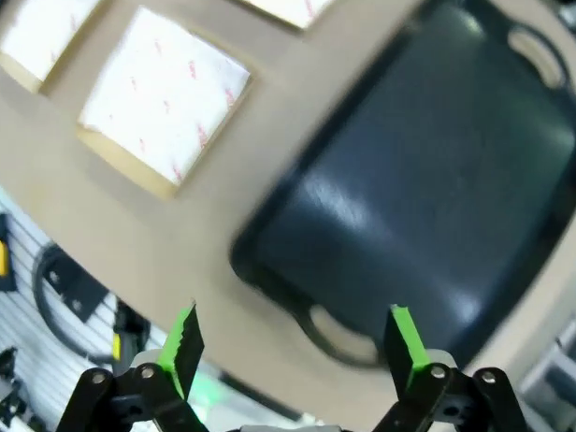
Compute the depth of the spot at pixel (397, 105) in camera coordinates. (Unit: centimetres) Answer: 29.5 cm
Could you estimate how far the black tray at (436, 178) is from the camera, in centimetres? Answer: 30.4 cm
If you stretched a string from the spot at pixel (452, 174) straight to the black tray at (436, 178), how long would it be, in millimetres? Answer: 18 mm
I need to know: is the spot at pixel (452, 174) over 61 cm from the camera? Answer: Nope
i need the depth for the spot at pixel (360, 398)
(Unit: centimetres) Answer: 33.7 cm
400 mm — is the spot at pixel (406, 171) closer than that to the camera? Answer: Yep
